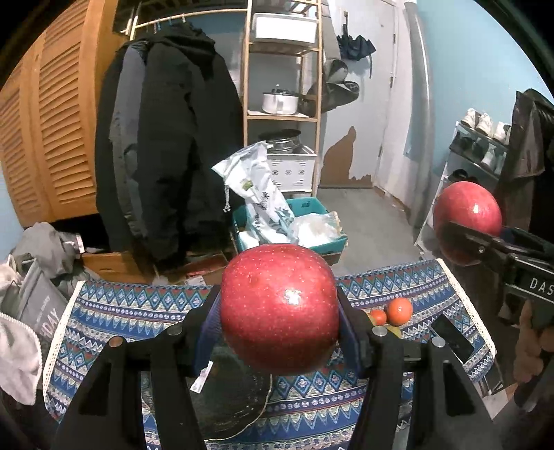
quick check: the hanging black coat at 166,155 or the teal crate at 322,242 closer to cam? That would be the hanging black coat.
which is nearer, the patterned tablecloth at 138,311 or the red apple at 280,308 That would be the red apple.
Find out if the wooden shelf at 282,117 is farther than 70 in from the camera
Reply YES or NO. NO
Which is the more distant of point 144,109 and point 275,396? Point 144,109, by depth.
